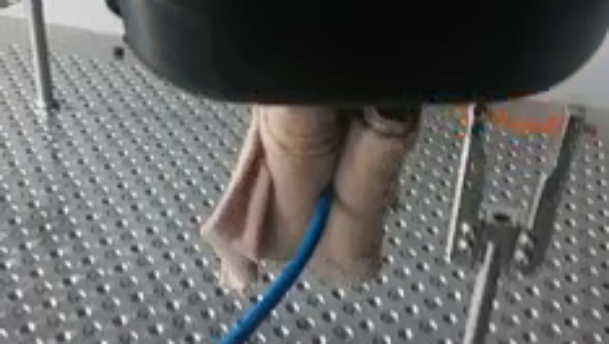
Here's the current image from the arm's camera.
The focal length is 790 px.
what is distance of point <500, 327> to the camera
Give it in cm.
Depth: 41.5 cm.
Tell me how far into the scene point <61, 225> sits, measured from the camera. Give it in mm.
472 mm from the camera.
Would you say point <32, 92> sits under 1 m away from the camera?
Yes.
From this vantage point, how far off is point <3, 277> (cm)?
The camera is 42.7 cm from point <3, 277>.
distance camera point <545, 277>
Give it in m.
About 0.454 m.
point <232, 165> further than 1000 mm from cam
No.
